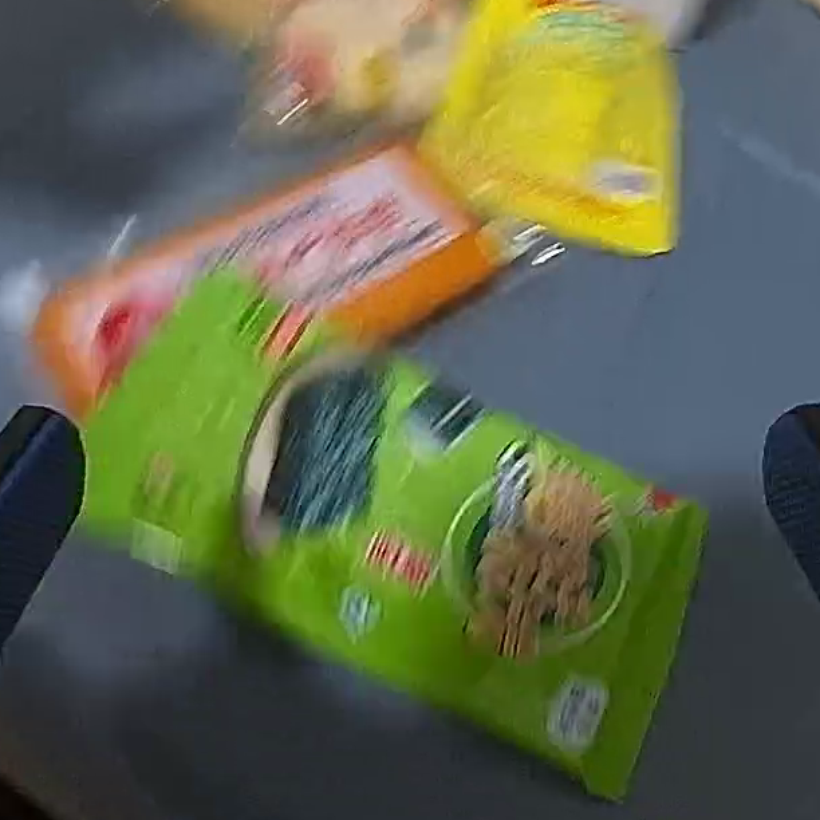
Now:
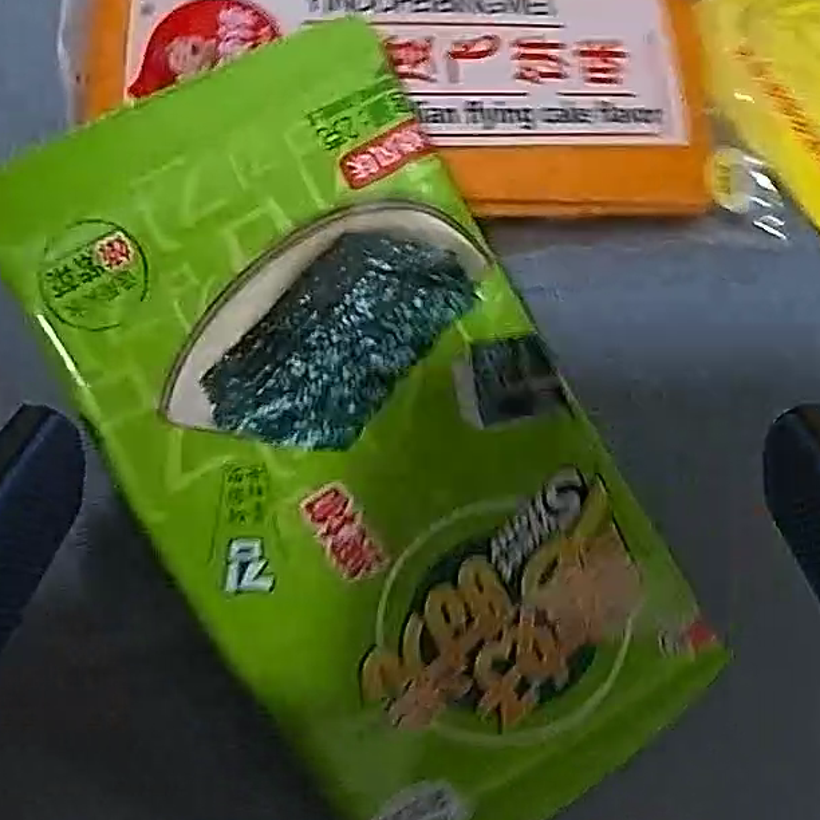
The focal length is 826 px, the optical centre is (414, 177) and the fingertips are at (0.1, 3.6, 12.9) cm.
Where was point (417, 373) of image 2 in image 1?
[385, 440]
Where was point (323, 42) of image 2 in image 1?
[210, 288]
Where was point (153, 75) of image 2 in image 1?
[118, 358]
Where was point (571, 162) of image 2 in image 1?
[402, 282]
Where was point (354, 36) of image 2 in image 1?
[226, 276]
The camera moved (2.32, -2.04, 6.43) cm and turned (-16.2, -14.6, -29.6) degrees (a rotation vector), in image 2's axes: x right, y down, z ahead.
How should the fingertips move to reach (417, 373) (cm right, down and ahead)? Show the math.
Match in image 1: (385, 440)
Lens distortion: small
Corrected for the turn = (385, 440) rotated by (16.2, 14.6, 29.6) degrees = (522, 214)
Shift in y = 214 - 373 = -159 px
Pixels from centre = 214 - 177 = 37 px
Depth = (focal length * move down - pixels from centre * move ahead) / shift = (826 * (-2.04) - 37 * 6.43) / (-159) = (-1685.04 - 237.91) / (-159) = -1922.95 / (-159) = 12.1 cm
Right of the camera = (x - centre x) * depth / focal length = (417 - 414) * 12.1 / 826 = 0.0 cm
Down from the camera = (y - centre y) * depth / focal length = (373 - 177) * 12.1 / 826 = 2.9 cm
From the fingertips = (right, down, depth) - fingertips = (0.0, 2.9, 12.1) - (0.1, 3.6, 12.9) = (-0.1, -0.7, -0.8) cm
Would the fingertips close on that exact spot? yes
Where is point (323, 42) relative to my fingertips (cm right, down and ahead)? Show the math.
Match in image 1: (210, 288)
Lens distortion: small
Corrected for the turn = (210, 288) rotated by (16.2, 14.6, 29.6) degrees = (447, 1)
Shift in x = 447 - 323 = 124 px
Pixels from centre = 447 - 414 = 33 px
Depth = (focal length * move right - pixels from centre * move ahead) / shift = (826 * 2.32 - 33 * 6.43) / 124 = (1916.32 - 212.19) / 124 = 1704.13 / 124 = 13.7 cm
Right of the camera = (x - centre x) * depth / focal length = (323 - 414) * 13.7 / 826 = -1.5 cm
Down from the camera = (y - centre y) * depth / focal length = (42 - 177) * 13.7 / 826 = -2.2 cm
From the fingertips = (right, down, depth) - fingertips = (-1.5, -2.2, 13.7) - (0.1, 3.6, 12.9) = (-1.6, -5.8, 0.8) cm
Would the fingertips close on that exact spot? no
